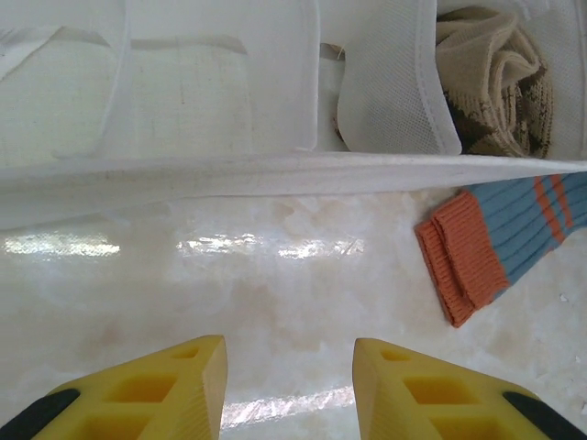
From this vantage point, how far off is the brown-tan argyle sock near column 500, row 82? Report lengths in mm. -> Around 127 mm.
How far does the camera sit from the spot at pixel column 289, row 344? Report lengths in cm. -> Around 21 cm.
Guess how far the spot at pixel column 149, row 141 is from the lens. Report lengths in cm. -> The depth is 18 cm.
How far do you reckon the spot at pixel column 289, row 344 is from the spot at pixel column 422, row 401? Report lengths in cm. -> Just about 14 cm.
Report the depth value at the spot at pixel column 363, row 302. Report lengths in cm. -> I'd estimate 23 cm.
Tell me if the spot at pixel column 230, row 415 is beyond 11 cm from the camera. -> Yes
